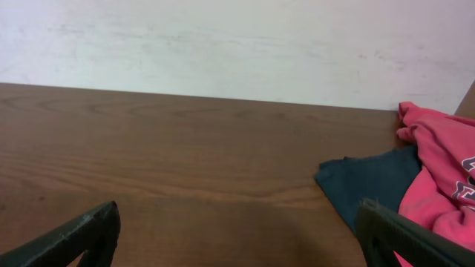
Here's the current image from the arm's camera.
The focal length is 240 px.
Input: Is the target, the red shirt at (445, 170), left or right of where the fingers are? Tell me briefly.
Output: I'm going with right.
Input: How far is the red shirt at (445, 170) in front of your fingers, counting only the direction they point in cm? Tell me briefly.
Output: It's 20.5 centimeters.
